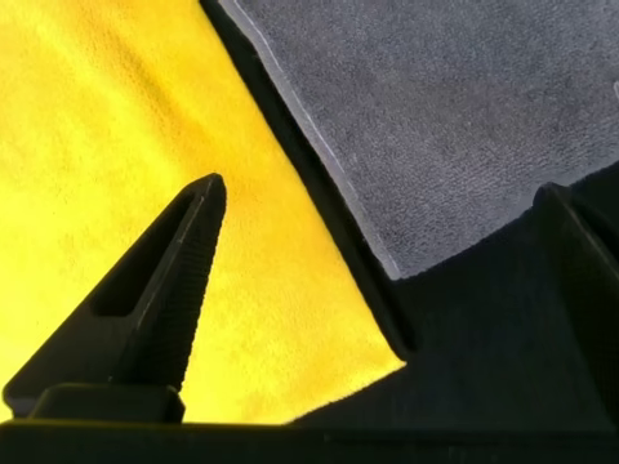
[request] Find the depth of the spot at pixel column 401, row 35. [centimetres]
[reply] Somewhere near 16.5 centimetres.
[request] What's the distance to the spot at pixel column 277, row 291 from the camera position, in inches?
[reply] Depth: 8.1 inches.
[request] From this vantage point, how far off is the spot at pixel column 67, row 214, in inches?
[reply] 8.0 inches from the camera.
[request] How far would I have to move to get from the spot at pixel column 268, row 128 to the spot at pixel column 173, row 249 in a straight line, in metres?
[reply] They're about 0.108 metres apart.
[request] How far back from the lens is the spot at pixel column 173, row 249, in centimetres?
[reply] Roughly 9.4 centimetres from the viewpoint.
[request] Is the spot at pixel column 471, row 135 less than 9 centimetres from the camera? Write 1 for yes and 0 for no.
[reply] 0
